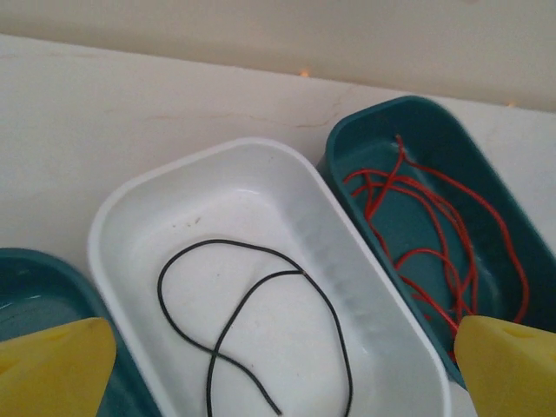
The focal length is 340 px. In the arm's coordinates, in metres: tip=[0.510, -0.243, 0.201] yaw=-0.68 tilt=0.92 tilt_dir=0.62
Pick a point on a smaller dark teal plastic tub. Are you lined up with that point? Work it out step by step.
Smaller dark teal plastic tub: at (361, 142)
Where the gripper would land if it went straight down: (203, 351)
Offset right in the picture ≈ 0.140 m
Offset up in the picture ≈ 0.196 m
Picture right, in the arm's axes = (cos(yaw), sin(yaw)) = (cos(-0.68), sin(-0.68)) = (0.778, -0.629)
Picture up, in the arm's axes = (-sin(yaw), cos(yaw)) = (0.629, 0.778)
Move = offset right * picture right + offset up * picture up = 0.140 * (0.778, -0.629) + 0.196 * (0.629, 0.778) = (0.232, 0.064) m
New position = tip + move = (0.510, -0.243) + (0.232, 0.064) = (0.742, -0.179) m
Distance to move = sqrt(0.232^2 + 0.064^2) = 0.241 m
Lined up (within 0.02 m)? 0.241 >= 0.02, so no
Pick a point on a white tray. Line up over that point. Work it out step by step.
White tray: at (248, 190)
Where the gripper would land if it went straight down: (203, 351)
Offset right in the picture ≈ 0.026 m
Offset up in the picture ≈ 0.128 m
Picture right, in the arm's axes = (cos(yaw), sin(yaw)) = (cos(-0.68), sin(-0.68)) = (0.778, -0.629)
Picture up, in the arm's axes = (-sin(yaw), cos(yaw)) = (0.629, 0.778)
Move = offset right * picture right + offset up * picture up = 0.026 * (0.778, -0.629) + 0.128 * (0.629, 0.778) = (0.101, 0.083) m
New position = tip + move = (0.510, -0.243) + (0.101, 0.083) = (0.611, -0.160) m
Distance to move = sqrt(0.101^2 + 0.083^2) = 0.131 m
Lined up to begin with (within 0.02 m)? 0.131 >= 0.02, so no
